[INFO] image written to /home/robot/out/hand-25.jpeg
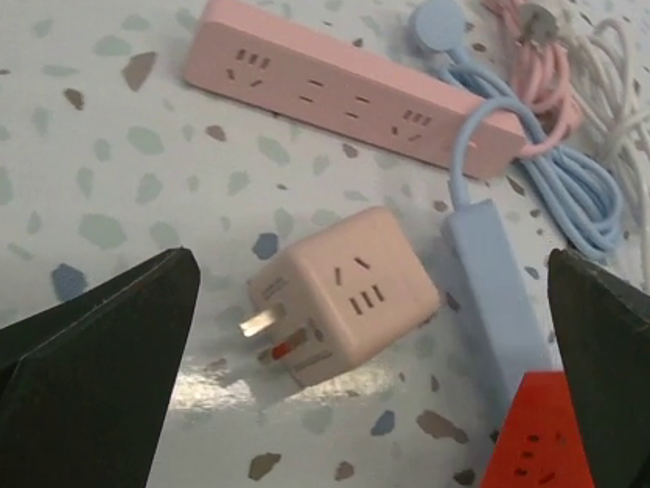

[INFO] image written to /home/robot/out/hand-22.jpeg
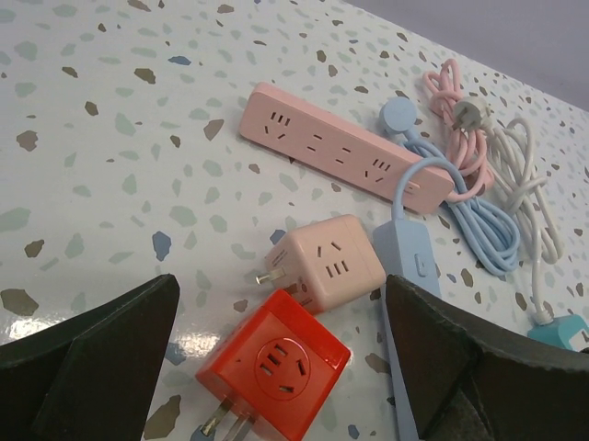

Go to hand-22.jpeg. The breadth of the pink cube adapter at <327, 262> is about 7 cm.
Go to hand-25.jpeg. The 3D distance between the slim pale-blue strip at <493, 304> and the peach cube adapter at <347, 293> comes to 9 cm.
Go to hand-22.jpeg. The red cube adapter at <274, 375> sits 18 cm from the camera.
